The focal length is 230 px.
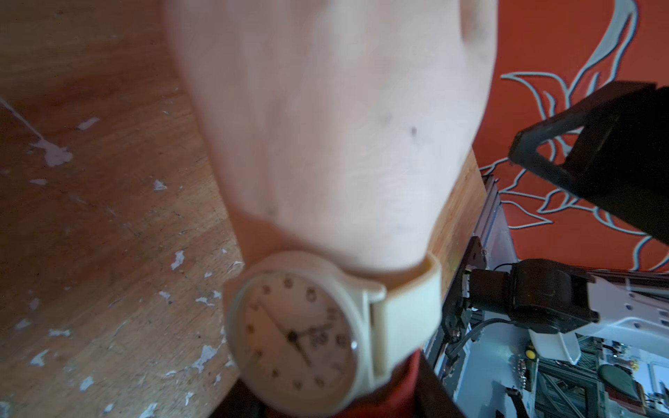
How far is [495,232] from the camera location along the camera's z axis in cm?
56.5

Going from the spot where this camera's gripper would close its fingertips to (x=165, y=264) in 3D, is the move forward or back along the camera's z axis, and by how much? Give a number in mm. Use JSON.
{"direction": "forward", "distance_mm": 47}

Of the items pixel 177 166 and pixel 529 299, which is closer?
pixel 177 166

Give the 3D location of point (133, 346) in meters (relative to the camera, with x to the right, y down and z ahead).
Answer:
(-0.113, 0.075, 0.129)

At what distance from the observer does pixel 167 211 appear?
14.5 cm

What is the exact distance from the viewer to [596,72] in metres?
0.419

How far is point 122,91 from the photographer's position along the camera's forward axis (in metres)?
0.137

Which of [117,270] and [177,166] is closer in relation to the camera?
[117,270]

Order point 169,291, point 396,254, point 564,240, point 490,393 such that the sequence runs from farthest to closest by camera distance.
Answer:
point 564,240 → point 490,393 → point 169,291 → point 396,254

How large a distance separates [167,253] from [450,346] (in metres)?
0.389

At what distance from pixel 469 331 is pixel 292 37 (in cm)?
47.3

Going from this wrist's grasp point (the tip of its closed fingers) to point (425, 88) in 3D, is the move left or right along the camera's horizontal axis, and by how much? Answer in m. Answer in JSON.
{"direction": "right", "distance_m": 0.019}

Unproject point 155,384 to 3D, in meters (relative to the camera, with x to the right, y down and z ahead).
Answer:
(-0.105, 0.097, 0.134)

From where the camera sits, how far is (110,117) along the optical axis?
0.434 feet

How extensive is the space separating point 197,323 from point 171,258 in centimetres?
4.2

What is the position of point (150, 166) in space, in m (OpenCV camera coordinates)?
(-0.114, -0.020, 0.142)

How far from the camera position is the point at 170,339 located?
0.140m

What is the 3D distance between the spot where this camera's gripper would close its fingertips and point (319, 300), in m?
0.056

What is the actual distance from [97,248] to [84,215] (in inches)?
0.69

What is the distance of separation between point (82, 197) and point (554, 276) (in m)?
0.505

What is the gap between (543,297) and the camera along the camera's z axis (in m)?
0.327

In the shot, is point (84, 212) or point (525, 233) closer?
point (84, 212)

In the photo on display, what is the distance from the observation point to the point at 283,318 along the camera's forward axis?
5.1cm

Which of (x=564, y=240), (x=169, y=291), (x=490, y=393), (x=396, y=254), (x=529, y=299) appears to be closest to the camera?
(x=396, y=254)

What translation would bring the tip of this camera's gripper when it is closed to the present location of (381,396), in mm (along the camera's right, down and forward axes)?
(10, -7, -40)

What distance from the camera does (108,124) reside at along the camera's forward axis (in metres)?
0.131

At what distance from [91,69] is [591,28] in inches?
26.05
